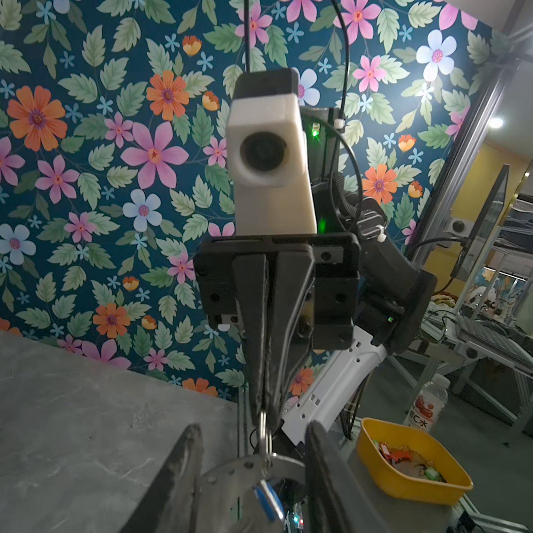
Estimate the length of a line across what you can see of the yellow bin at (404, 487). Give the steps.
Real span ~ 26.0 cm
Edge pixels: (357, 452), (470, 477)
Span in the image = sqrt((470 - 357)**2 + (477 - 452)**2) = 116 px
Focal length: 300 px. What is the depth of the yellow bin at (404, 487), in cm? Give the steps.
Distance = focal length * real span / span in the image = 300 * 26.0 / 116 = 67.2 cm
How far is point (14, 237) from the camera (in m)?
0.680
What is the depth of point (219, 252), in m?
0.187
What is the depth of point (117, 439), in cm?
52.2
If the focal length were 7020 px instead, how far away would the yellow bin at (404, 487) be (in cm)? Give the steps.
Distance = focal length * real span / span in the image = 7020 * 26.0 / 116 = 1573.4 cm
